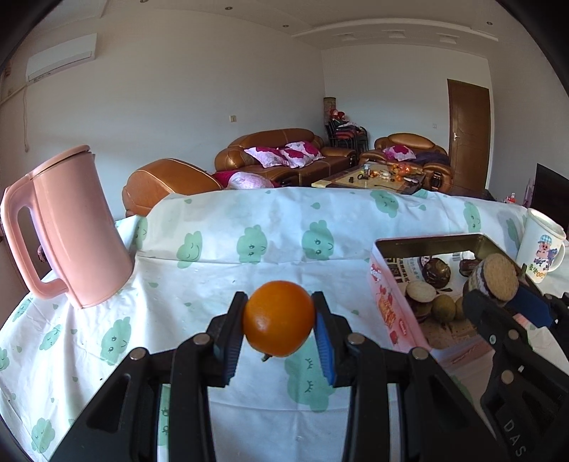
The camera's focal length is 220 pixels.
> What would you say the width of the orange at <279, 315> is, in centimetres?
3.3 cm
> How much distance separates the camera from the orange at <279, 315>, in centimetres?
9.4 cm
